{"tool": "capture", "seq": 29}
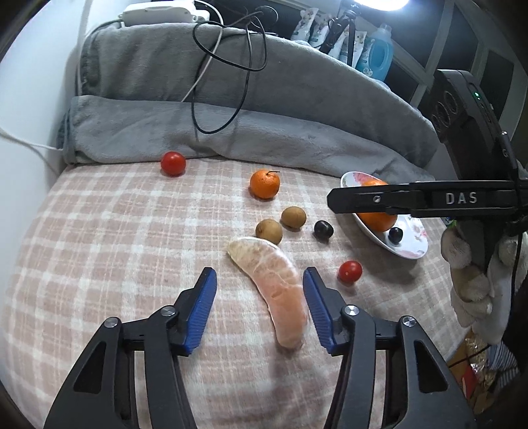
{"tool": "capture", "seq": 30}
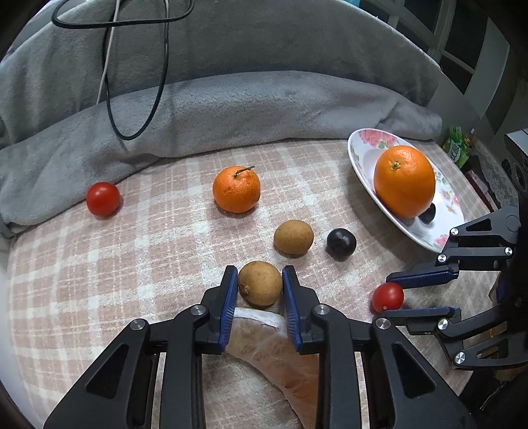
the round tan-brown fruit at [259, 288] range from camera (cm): 11
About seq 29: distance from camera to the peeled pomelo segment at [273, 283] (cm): 16
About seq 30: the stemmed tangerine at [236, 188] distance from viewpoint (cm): 14
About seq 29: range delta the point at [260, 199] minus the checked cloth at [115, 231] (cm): 9
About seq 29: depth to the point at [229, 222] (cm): 21
